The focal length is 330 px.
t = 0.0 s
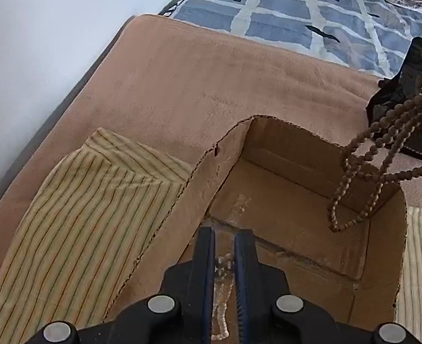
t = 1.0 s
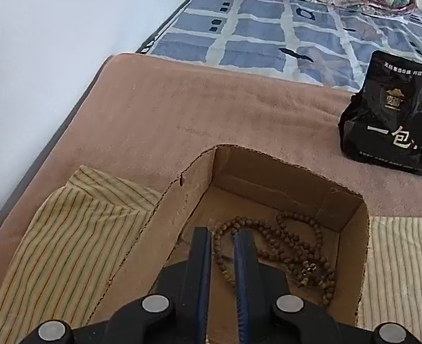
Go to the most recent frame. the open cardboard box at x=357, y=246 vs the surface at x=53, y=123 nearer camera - The open cardboard box at x=357, y=246
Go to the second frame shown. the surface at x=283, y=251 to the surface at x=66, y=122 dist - 35 cm
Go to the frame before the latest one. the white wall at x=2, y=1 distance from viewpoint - 22 cm
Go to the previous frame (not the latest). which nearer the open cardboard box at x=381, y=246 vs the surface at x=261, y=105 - The open cardboard box at x=381, y=246
